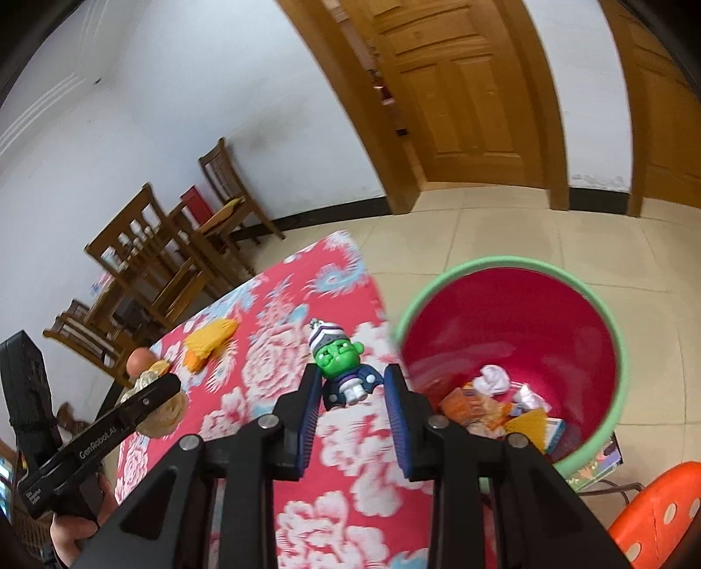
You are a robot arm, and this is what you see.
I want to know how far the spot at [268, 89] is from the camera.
1081 mm
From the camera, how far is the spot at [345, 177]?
1449 mm
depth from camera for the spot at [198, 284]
1184 mm
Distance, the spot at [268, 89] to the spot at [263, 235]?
1330 mm
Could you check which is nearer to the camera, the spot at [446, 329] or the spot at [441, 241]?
The spot at [446, 329]
